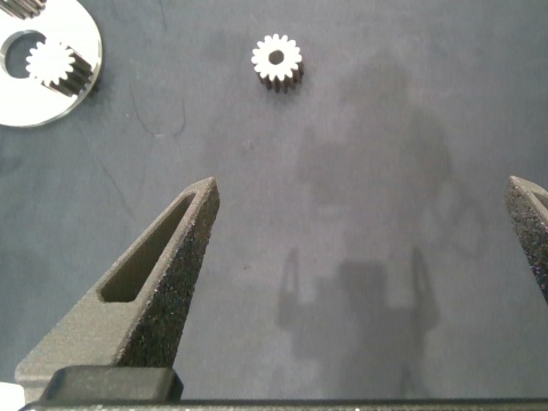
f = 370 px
A grasp on the small gear seen at [277, 57] requires a jaw opening of about 4.0 cm.
